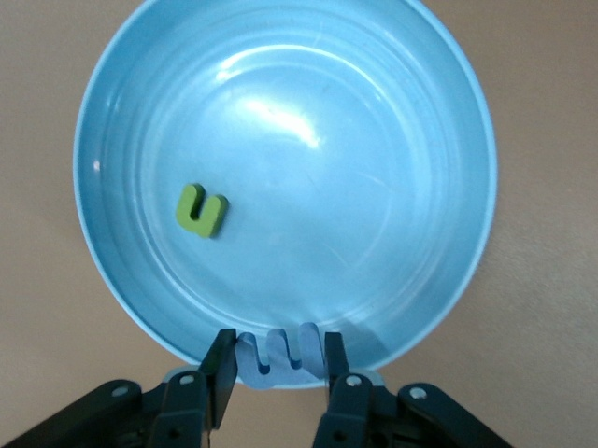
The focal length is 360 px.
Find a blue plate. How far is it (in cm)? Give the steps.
Location: (374, 187)
Edges: (74, 184), (496, 184)
Size in pixels = 496 − 74 = 422 px
Real size ≈ 19.7 cm
Depth = focal length × real size / size in pixels = 360 × 19.7 / 422 = 16.8 cm
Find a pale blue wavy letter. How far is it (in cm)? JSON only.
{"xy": [278, 357], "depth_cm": 15.0}
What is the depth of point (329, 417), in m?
0.092
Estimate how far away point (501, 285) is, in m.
0.182
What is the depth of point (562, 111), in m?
0.165
